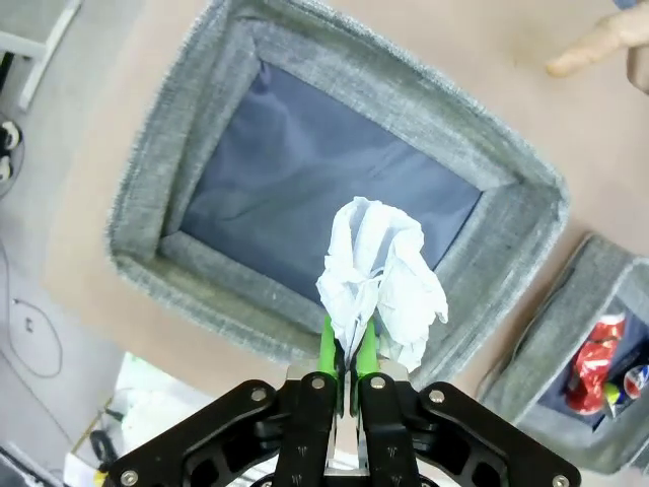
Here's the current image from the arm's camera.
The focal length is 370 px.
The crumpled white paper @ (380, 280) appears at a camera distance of 13.6 centimeters.
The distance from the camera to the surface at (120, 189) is 21.9 centimeters.
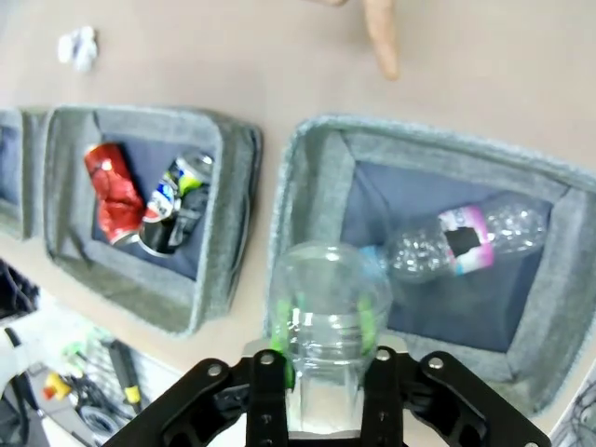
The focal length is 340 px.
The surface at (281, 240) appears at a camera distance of 27.2 centimeters.
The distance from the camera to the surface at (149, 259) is 41.4 centimeters.
